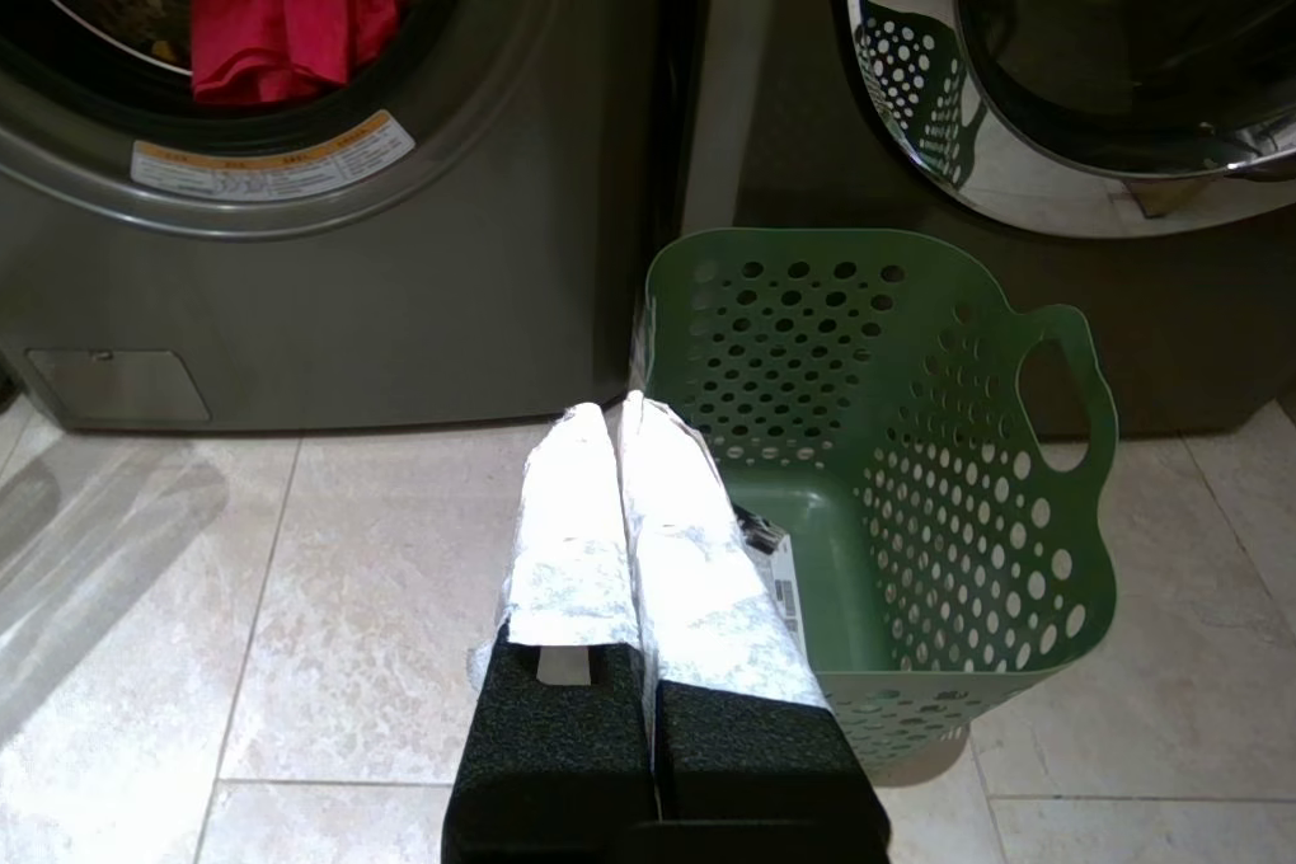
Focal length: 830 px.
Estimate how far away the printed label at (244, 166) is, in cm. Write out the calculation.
Real size ≈ 24.5 cm
Opposite edges: (135, 180), (413, 145)
Size in pixels = √((413 − 135)² + (180 − 145)²) = 280 px
Distance = focal length × real size / size in pixels = 830 × 24.5 / 280 = 72.6 cm
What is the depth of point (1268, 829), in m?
0.678
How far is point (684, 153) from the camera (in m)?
0.686
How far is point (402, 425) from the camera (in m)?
0.939
